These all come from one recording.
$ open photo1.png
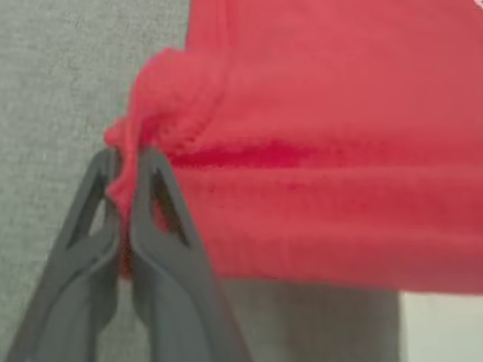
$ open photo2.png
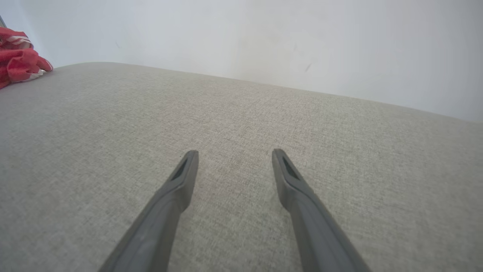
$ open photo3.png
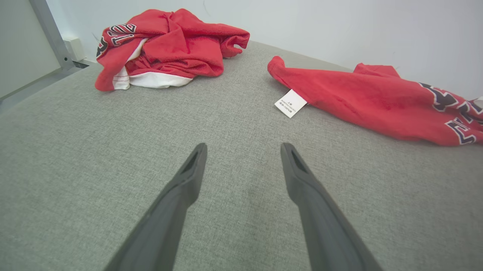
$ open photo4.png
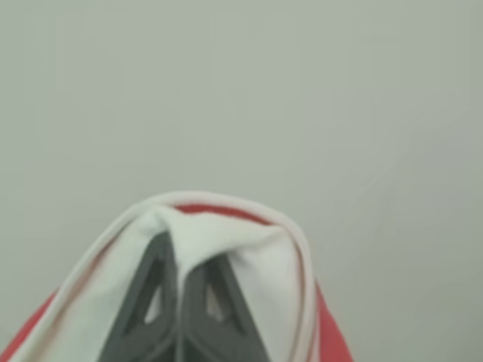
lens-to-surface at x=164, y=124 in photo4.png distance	41.1 centimeters
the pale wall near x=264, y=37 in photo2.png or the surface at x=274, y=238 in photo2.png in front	the surface at x=274, y=238 in photo2.png
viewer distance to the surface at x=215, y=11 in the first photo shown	23.7 centimeters
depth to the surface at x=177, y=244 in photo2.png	8.5 centimeters
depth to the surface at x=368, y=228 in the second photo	9.2 centimeters
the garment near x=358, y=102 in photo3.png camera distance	21.7 centimeters
